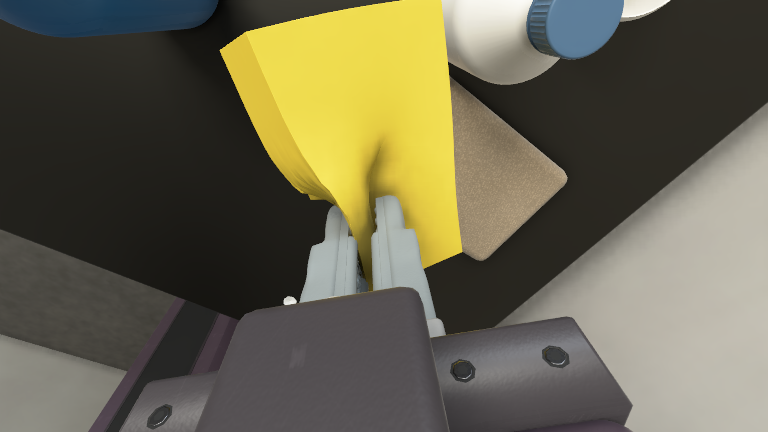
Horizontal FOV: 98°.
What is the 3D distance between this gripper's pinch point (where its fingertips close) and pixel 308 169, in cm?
5.1

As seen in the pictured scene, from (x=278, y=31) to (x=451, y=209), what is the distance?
4.24 inches

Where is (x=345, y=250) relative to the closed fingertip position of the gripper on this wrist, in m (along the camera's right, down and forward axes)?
(-0.007, 0.008, -0.038)

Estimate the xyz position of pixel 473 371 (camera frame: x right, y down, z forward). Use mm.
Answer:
(17, 30, 64)

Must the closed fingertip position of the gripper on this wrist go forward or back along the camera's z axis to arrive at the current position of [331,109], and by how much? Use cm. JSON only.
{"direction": "back", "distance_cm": 4.2}

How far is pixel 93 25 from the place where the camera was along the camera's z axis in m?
0.172

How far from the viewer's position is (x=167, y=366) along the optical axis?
0.748m

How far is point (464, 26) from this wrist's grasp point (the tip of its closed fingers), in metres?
0.126

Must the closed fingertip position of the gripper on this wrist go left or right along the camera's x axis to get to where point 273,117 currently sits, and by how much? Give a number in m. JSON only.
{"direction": "left", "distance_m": 0.029}

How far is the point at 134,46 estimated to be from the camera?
0.999ft

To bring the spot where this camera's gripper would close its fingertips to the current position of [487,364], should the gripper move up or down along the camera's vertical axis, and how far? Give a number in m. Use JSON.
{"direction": "down", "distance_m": 0.025}

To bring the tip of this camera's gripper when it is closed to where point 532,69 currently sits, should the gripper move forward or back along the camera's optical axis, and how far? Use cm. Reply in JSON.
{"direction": "forward", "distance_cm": 3.4}

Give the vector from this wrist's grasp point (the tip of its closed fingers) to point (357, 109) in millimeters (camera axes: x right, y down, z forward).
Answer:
(-2, -43, -35)

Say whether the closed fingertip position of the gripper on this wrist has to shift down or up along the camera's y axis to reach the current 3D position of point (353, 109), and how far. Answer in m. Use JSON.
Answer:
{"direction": "up", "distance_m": 0.043}

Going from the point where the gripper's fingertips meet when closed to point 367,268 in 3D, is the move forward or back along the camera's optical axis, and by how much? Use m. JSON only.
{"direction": "back", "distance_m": 0.020}

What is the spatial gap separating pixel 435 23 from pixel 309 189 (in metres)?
0.083

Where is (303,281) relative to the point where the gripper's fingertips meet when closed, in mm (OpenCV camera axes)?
(-104, 86, 302)

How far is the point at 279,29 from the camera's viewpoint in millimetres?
100

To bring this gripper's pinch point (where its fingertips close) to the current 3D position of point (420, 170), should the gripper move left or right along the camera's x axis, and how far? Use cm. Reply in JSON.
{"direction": "right", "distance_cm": 2.4}

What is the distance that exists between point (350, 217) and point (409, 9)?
0.081 meters
